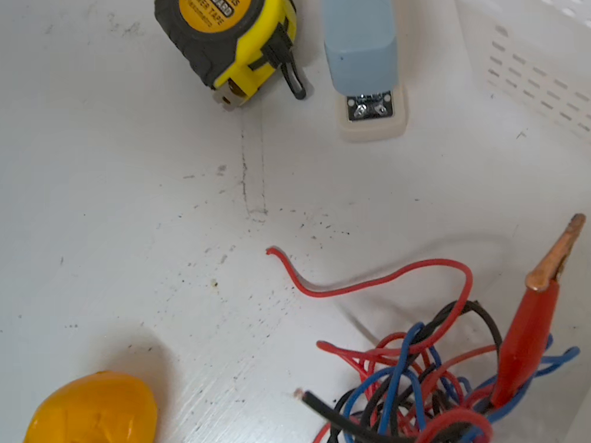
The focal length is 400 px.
Camera-to-red alligator clip at pixel (527, 342) range? The depth is 11.2 cm.
What's the z-distance of the point at (147, 314) from the camera? Approximately 24.6 cm.
Which is at a greater distance from the camera, the point at (271, 266) or the point at (140, 102)? The farther one is the point at (140, 102).
The red alligator clip at pixel (527, 342) is how far from the point at (271, 266)? About 14.8 cm, straight-line.
How do the point at (212, 170) and the point at (497, 105) compare, which is closer to the camera? the point at (497, 105)
